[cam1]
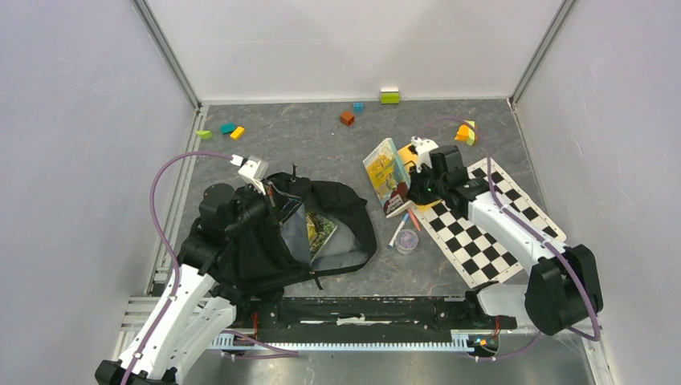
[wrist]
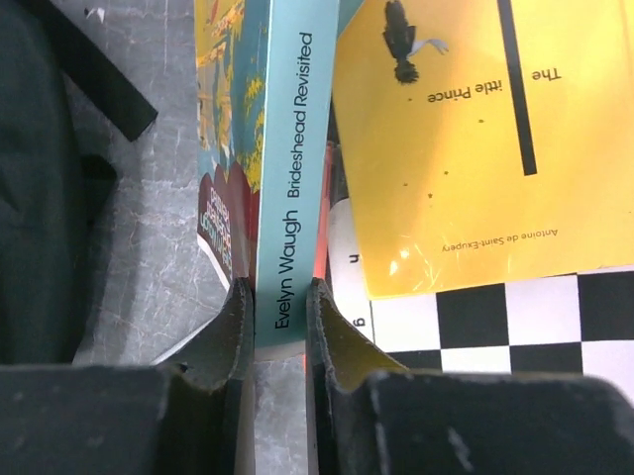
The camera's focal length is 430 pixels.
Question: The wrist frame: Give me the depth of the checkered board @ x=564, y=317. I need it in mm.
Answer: 240mm.

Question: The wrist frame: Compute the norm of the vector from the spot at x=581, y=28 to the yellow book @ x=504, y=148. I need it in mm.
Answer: 65mm.

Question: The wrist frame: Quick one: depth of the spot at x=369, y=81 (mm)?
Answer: 225mm.

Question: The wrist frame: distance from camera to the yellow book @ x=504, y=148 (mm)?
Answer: 221mm.

